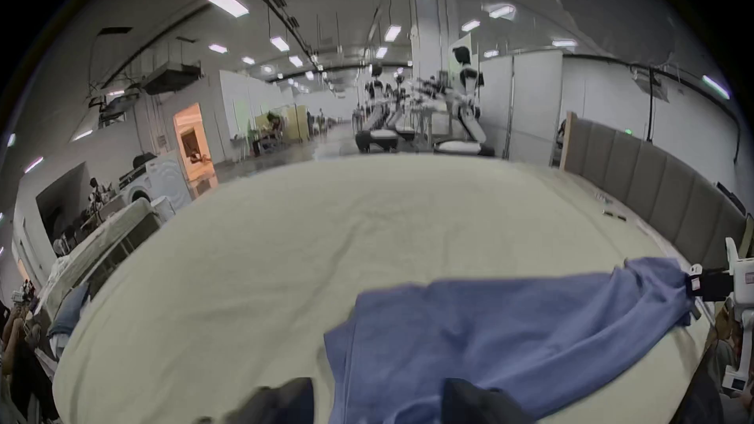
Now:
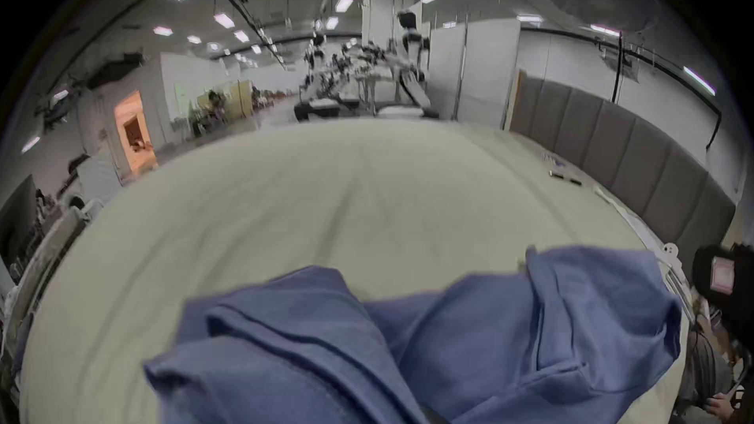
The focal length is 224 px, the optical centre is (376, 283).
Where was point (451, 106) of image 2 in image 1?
[503, 141]
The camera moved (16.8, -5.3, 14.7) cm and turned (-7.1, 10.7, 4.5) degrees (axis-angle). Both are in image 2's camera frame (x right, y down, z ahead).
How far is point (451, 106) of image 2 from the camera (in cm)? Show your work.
Match in image 1: (503, 141)
Lens distortion: too large to triangulate
Depth by eye ≈ 258.3 cm
